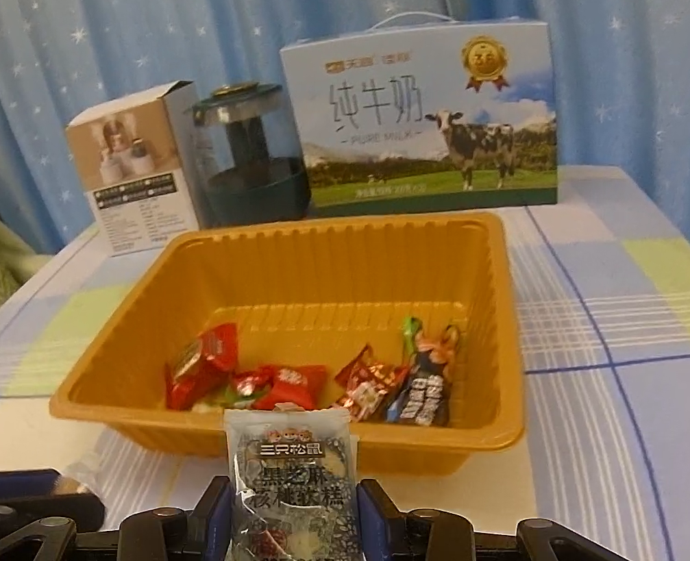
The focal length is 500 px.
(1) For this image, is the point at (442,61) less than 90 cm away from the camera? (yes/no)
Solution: yes
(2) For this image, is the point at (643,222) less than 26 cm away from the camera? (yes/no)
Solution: no
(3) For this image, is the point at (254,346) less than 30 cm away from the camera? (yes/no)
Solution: no
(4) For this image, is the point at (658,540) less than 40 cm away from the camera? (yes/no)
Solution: yes
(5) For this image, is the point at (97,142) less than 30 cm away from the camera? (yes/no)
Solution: no
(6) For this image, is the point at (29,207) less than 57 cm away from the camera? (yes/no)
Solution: no
